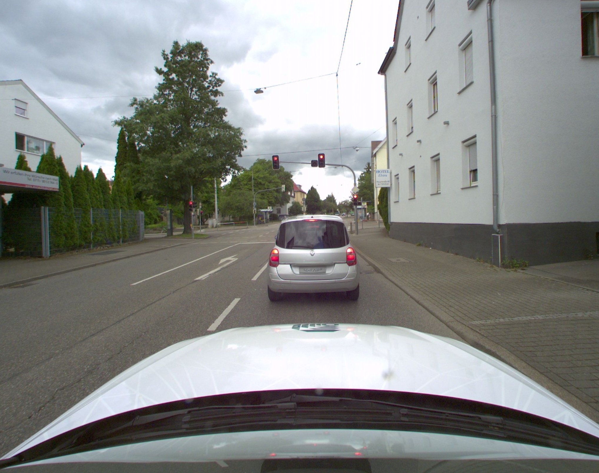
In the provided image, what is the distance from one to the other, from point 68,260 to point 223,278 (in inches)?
345

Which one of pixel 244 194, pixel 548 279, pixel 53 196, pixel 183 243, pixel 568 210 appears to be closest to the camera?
pixel 548 279

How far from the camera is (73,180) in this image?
1438cm

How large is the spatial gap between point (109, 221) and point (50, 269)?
7151mm

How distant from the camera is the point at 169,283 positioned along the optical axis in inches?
282

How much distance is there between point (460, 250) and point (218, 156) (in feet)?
72.3

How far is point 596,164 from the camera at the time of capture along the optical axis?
6.57 metres

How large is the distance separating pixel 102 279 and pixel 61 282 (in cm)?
105

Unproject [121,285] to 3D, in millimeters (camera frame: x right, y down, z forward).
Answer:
(-4331, 1158, 7329)

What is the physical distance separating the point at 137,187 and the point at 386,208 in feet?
59.7

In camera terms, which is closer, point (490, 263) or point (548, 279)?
point (548, 279)

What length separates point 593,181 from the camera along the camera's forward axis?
21.7 feet

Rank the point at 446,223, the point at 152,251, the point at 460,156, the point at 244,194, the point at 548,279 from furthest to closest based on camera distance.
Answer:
the point at 244,194, the point at 152,251, the point at 446,223, the point at 460,156, the point at 548,279

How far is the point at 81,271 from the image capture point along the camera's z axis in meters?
10.3

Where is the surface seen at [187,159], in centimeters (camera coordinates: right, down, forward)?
(-896, -612, 2303)

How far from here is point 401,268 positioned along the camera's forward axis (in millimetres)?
7578

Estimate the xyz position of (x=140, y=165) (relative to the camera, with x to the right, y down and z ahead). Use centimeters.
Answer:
(-1273, -566, 2322)

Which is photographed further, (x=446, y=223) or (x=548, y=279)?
(x=446, y=223)

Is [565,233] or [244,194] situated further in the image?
[244,194]

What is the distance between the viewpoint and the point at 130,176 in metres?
25.0

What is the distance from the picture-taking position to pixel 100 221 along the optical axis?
622 inches

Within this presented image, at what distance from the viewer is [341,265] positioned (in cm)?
486

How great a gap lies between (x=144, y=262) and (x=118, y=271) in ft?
5.41
